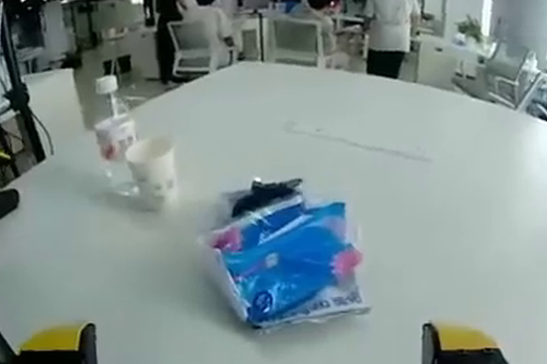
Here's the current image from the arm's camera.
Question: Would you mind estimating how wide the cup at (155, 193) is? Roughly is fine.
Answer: Approximately 5 centimeters

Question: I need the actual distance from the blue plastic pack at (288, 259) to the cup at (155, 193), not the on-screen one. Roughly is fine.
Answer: Approximately 20 centimeters

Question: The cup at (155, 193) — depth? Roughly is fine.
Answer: Approximately 39 centimeters

